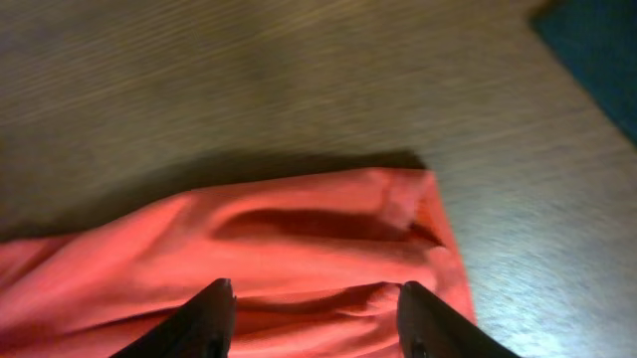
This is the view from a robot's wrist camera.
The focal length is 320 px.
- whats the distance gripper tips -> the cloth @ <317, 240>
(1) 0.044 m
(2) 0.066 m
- (2)
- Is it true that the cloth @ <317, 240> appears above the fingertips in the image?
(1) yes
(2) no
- (1)
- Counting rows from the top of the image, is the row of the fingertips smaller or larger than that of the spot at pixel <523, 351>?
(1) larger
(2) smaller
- (2)
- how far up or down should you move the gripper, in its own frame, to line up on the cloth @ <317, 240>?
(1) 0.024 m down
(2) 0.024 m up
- (1)
